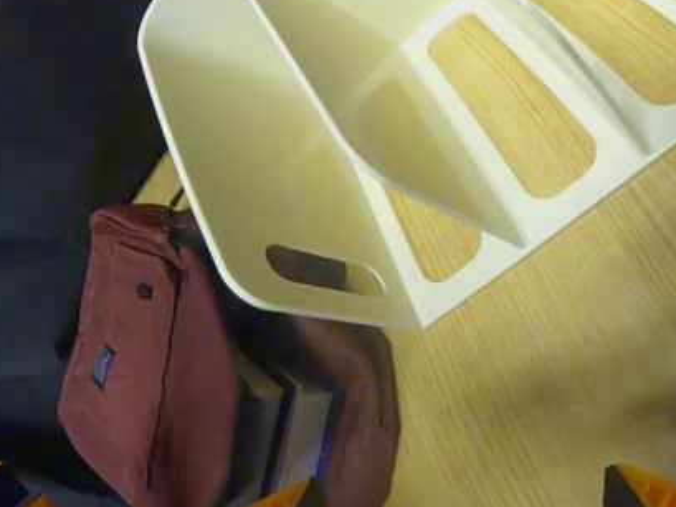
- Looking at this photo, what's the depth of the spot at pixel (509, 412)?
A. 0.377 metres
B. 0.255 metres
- B
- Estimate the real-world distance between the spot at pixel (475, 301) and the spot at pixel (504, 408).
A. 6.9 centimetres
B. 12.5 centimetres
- A
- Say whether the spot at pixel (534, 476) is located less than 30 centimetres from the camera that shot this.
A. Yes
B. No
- A
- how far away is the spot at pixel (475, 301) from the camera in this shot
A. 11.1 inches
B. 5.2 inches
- A
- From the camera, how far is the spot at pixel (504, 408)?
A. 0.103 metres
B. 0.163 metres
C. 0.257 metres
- C
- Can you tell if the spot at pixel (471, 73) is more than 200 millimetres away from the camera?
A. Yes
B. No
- A
